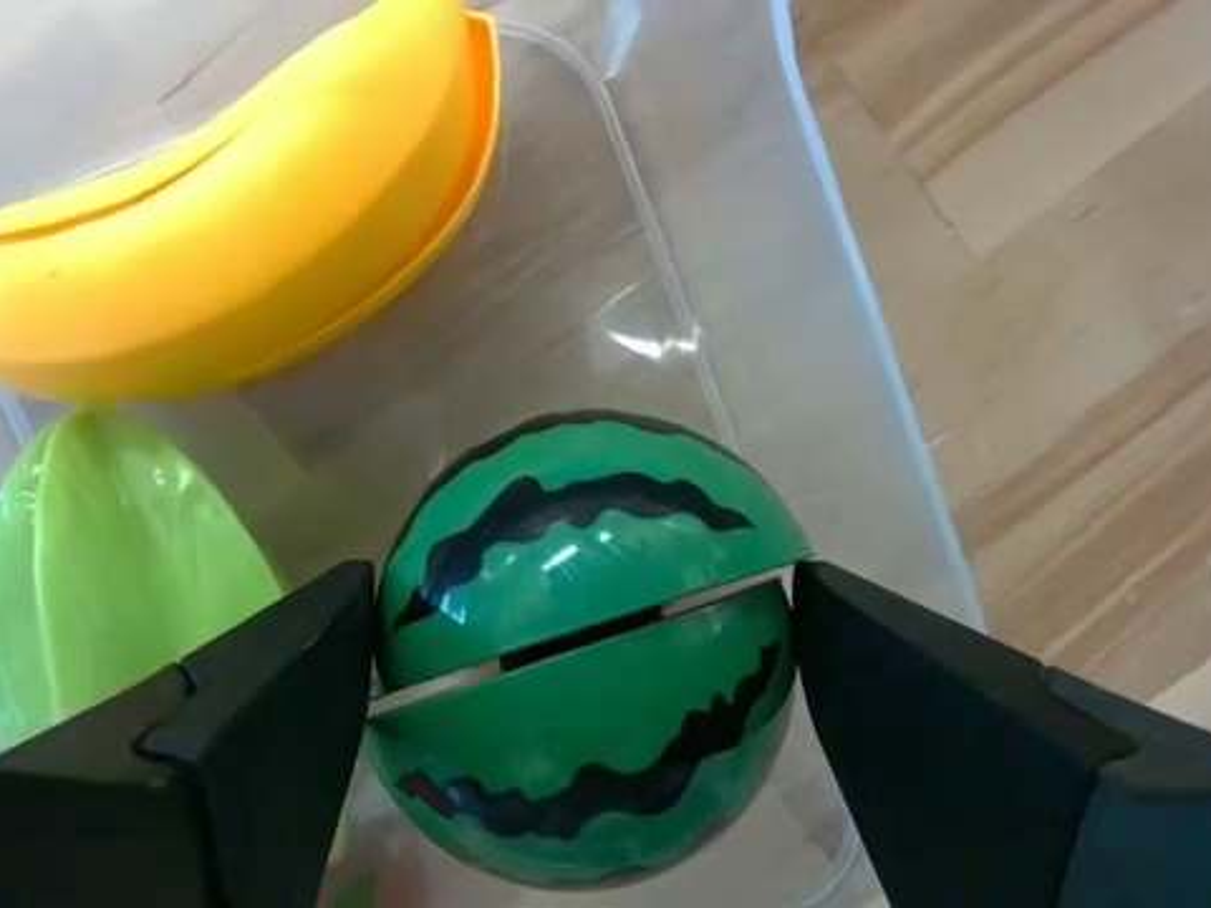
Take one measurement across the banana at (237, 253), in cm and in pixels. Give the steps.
Real size ≈ 3.4 cm
Edge pixels: (182, 134), (289, 365)
Apparent size = √((289 − 182)² + (365 − 134)²) = 255 px
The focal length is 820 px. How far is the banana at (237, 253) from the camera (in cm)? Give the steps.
Depth = focal length × real size / apparent size = 820 × 3.4 / 255 = 10.9 cm
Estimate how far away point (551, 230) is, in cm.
14.4
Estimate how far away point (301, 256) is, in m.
0.108
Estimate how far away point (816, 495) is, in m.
0.150
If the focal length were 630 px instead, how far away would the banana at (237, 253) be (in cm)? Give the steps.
Depth = focal length × real size / apparent size = 630 × 3.4 / 255 = 8.4 cm
